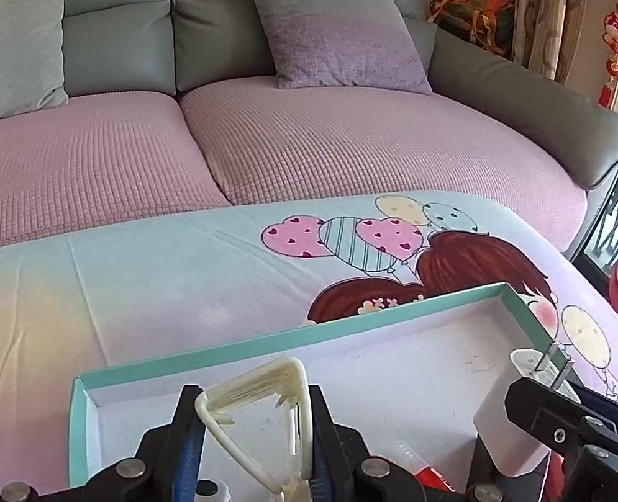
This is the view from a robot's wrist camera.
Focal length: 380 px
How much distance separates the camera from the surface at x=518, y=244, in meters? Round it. 0.36 meters
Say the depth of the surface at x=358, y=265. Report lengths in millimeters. 297 millimeters
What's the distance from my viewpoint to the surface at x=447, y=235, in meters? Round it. 0.35 meters
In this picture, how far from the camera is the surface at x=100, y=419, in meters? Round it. 0.16 meters
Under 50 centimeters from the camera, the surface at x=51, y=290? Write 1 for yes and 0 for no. 1
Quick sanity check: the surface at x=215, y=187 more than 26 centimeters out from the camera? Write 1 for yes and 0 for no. 1
